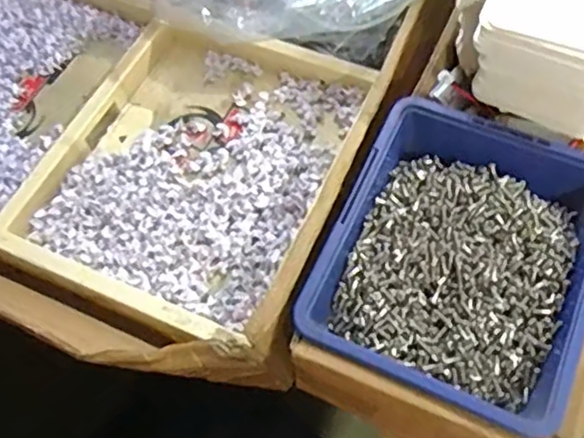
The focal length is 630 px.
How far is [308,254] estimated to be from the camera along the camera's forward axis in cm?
31.2

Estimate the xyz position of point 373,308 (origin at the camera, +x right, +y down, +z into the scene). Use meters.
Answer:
(0.040, 0.043, 0.307)

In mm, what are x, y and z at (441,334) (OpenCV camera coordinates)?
(72, 55, 304)

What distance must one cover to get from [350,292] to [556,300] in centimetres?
9.6

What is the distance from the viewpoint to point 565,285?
0.295 metres

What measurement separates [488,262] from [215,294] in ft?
0.474

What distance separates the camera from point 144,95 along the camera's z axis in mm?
424

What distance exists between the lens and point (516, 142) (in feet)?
1.050

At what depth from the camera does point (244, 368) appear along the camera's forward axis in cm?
30.8

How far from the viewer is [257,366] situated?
305mm

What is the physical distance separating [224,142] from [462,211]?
0.513 feet

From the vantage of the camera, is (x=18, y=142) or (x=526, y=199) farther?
(x=18, y=142)

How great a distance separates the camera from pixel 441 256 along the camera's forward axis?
319 mm

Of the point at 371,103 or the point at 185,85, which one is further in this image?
the point at 185,85

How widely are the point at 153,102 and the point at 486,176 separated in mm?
222

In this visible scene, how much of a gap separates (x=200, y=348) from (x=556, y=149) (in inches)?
7.96

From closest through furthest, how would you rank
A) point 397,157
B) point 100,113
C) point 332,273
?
point 332,273 < point 397,157 < point 100,113

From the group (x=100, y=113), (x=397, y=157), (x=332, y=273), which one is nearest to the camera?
(x=332, y=273)

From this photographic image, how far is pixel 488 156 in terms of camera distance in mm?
330

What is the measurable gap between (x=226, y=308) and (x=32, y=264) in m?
0.109

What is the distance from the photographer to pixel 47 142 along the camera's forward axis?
1.326 ft

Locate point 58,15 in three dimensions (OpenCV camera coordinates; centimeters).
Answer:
(-16.3, -14.3, 44.6)
